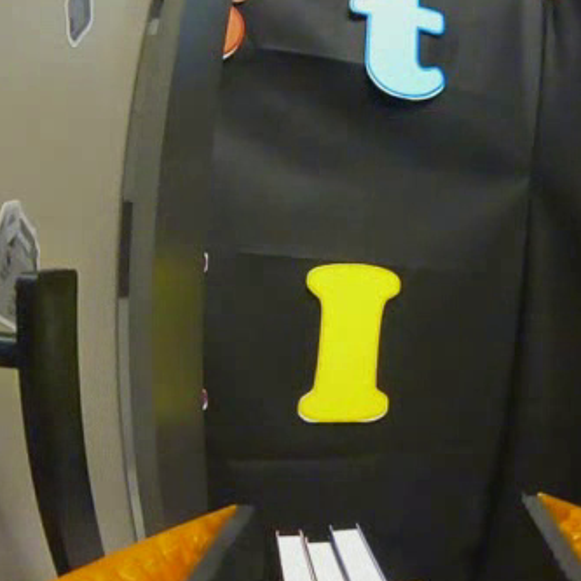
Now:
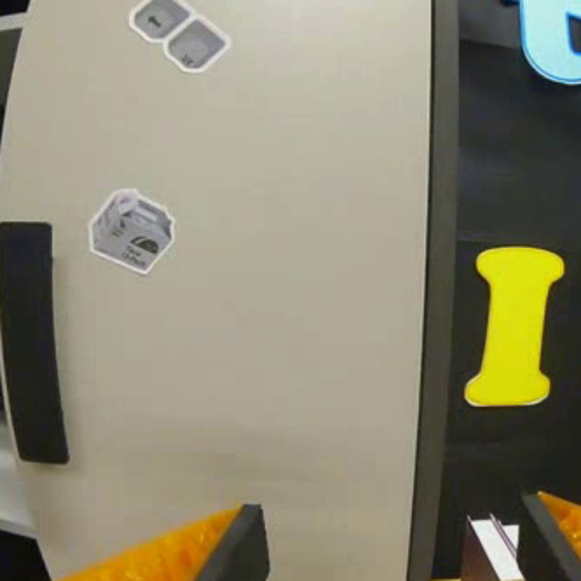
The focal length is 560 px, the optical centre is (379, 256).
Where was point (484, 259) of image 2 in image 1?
[314, 275]
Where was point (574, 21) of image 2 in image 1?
[425, 36]
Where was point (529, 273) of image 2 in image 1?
[363, 289]
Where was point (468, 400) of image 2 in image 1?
[301, 416]
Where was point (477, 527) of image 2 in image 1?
[282, 543]
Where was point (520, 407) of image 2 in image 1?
[357, 423]
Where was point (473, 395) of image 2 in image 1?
[307, 411]
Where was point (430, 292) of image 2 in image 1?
[120, 313]
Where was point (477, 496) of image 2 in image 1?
[320, 512]
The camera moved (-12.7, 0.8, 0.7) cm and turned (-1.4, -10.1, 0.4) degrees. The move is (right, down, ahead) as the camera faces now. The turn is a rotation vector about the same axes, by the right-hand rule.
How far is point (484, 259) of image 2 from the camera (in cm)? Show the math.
Same point in image 1: (314, 275)
Lens distortion: small
Without the rotation = (314, 275) rotated by (1.4, 10.1, -0.4) degrees = (413, 261)
Parallax in x = 413 - 484 = -71 px
Pixels from centre = 413 - 379 = 34 px
Depth = (focal length * move right - pixels from centre * move ahead) / parallax = (560 * (-12.7) - 34 * 0.7) / (-71) = (-7112 - 23.8) / (-71) = -7135.8 / (-71) = 100.5 cm
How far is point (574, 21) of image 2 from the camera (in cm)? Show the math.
Same point in image 1: (425, 36)
Lens distortion: too large to triangulate
Depth: about 103.5 cm
